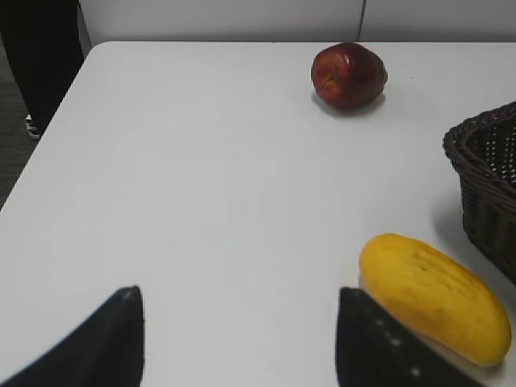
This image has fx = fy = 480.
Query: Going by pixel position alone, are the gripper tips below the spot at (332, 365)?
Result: no
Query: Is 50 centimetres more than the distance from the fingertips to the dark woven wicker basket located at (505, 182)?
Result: yes
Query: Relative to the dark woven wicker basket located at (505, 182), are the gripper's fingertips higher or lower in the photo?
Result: lower
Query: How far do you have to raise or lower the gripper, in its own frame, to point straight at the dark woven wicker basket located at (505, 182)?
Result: 4.3 centimetres down
